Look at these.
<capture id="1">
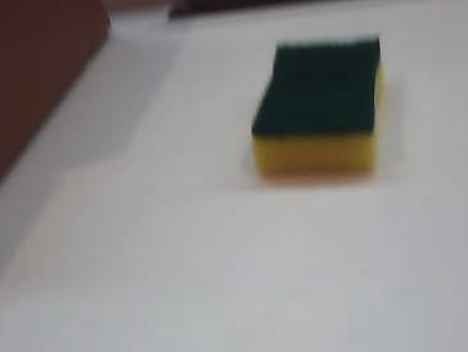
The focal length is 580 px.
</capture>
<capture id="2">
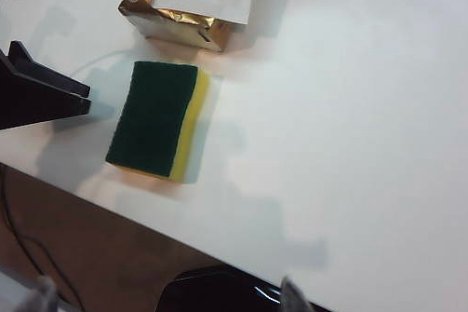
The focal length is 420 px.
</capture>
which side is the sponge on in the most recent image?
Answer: Left.
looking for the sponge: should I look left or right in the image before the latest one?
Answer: Right.
